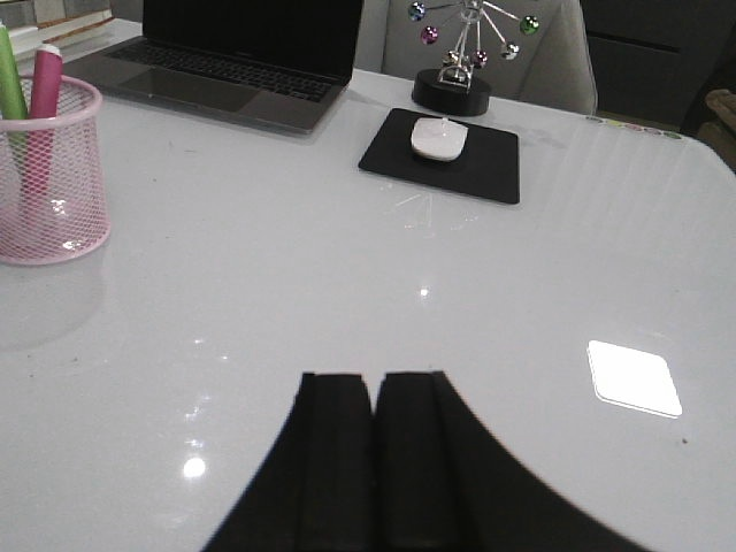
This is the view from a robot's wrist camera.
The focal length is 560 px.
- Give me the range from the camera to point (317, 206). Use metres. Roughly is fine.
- 0.49 m.
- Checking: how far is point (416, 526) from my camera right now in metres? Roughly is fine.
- 0.08 m.
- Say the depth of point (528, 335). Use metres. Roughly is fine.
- 0.39 m.
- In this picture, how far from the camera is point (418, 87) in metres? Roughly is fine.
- 0.77 m.
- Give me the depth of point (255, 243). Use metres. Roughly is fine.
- 0.43 m.
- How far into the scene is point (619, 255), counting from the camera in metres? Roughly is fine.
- 0.50 m.
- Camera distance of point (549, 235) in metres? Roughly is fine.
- 0.52 m.
